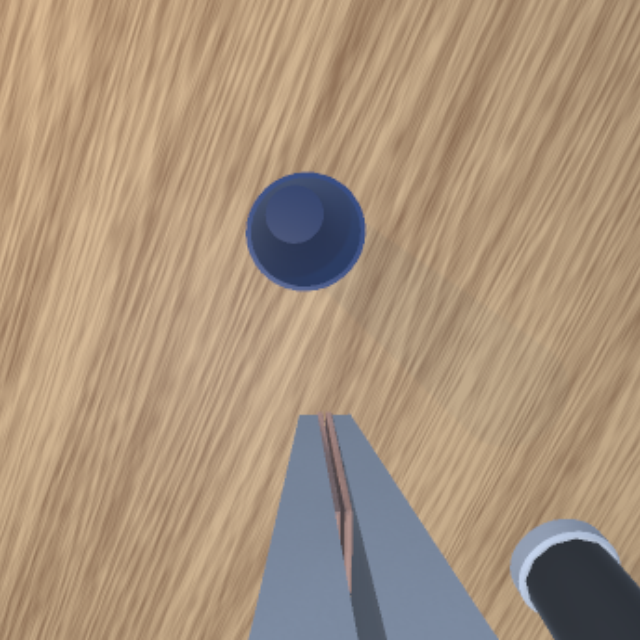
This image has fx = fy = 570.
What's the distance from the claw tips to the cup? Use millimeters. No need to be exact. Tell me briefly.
I estimate 310 millimetres.

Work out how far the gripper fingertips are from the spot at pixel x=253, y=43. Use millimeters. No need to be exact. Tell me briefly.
The gap is 342 millimetres.

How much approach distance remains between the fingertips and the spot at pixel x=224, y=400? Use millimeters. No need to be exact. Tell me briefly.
Roughly 311 millimetres.

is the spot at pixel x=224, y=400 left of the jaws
Yes

